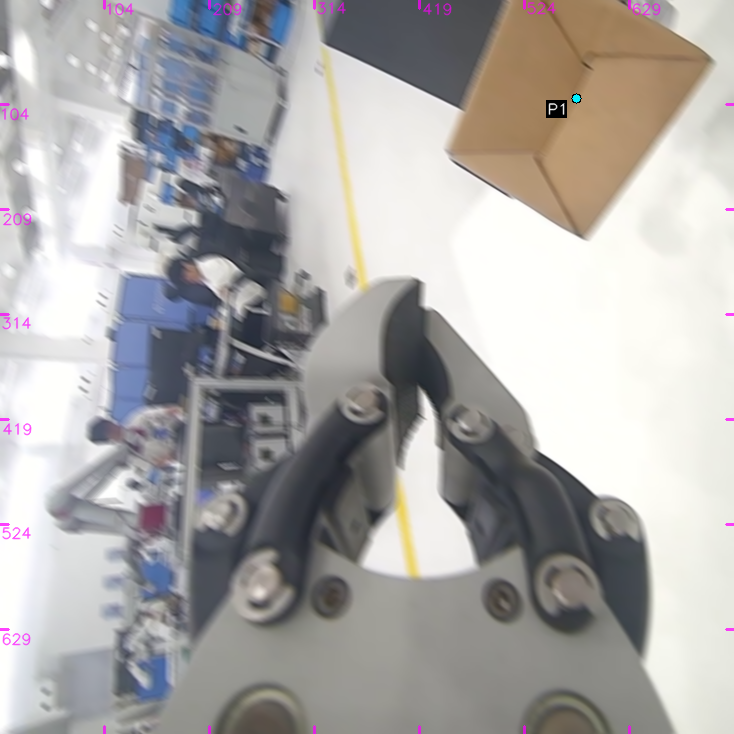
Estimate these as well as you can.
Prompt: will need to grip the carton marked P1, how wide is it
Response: about 8.2 cm

